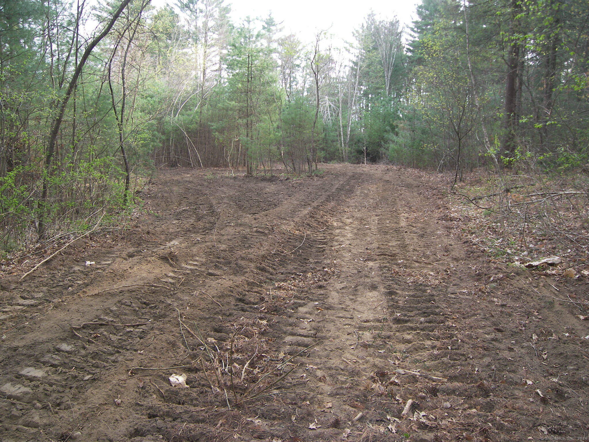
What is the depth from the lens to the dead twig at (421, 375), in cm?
295.7
